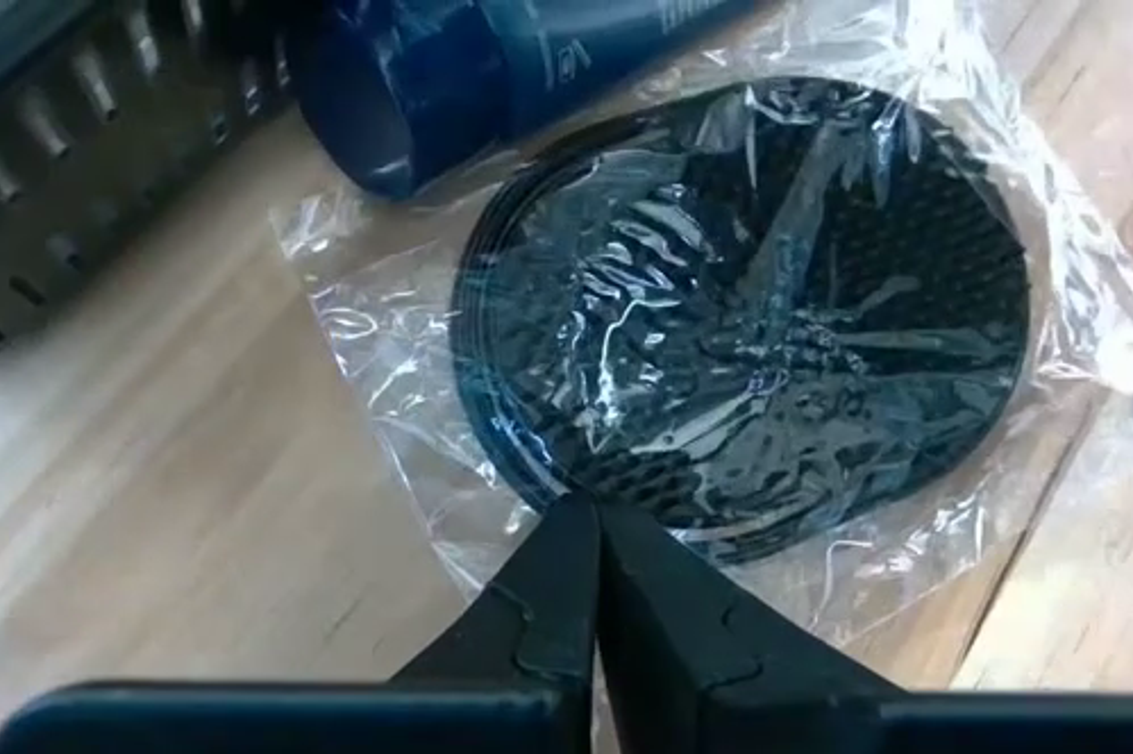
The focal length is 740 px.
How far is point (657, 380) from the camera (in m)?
0.107
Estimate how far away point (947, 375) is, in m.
0.108
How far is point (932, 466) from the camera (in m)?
0.105
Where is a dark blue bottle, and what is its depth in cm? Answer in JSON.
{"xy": [430, 78], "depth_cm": 10.0}
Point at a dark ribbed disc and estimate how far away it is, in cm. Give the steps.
Pixel: (741, 291)
Endpoints: (475, 426), (1000, 205)
Size in the image = sqrt((1000 - 475)**2 + (426 - 205)**2) = 570 px
Physical size ~ 8.7 cm
Depth = focal length * physical size / size in the image = 740 * 8.7 / 570 = 11.3 cm
